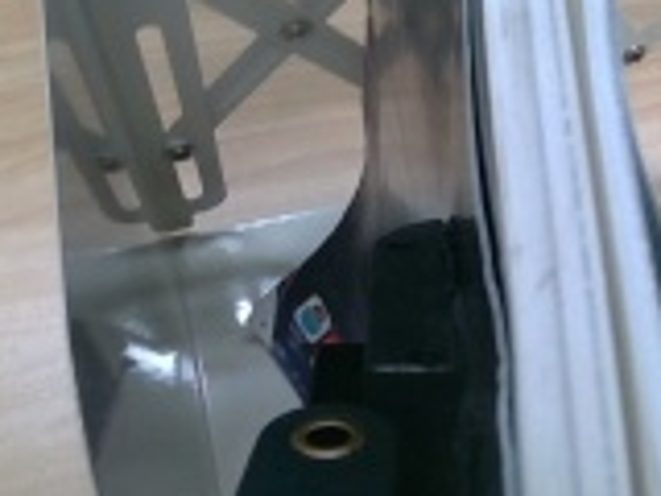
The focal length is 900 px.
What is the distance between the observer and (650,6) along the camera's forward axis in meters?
0.38

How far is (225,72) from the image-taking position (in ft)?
0.85

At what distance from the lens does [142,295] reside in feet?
1.04

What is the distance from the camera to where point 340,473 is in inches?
2.78

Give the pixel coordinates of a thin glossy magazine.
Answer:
(551, 163)

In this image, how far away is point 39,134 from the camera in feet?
1.16

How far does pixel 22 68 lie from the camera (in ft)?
1.20

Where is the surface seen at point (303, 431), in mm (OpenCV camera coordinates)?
(-2, 16, 77)

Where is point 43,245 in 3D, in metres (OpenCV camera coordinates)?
(-0.103, -0.001, 0.333)

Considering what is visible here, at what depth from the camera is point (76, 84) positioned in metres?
0.21

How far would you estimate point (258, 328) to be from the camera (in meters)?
0.32
